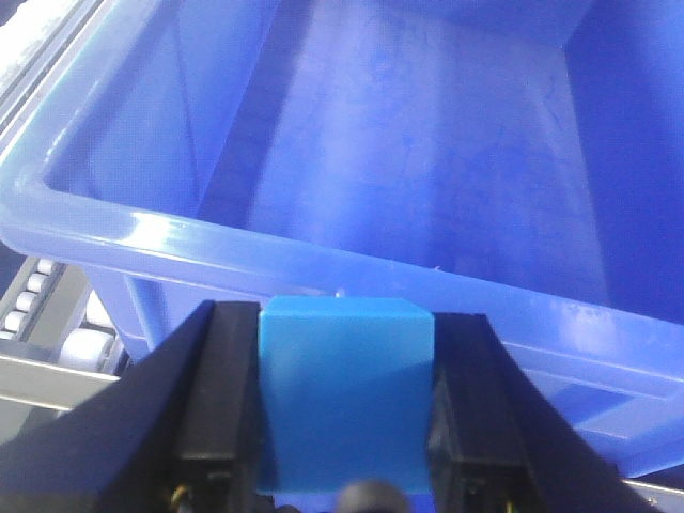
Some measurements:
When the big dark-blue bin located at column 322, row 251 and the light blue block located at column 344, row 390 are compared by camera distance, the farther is the big dark-blue bin.
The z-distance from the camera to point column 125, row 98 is 22.6 centimeters.
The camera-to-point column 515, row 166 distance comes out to 46.6 centimeters.
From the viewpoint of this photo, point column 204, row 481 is 7.6 centimeters away.
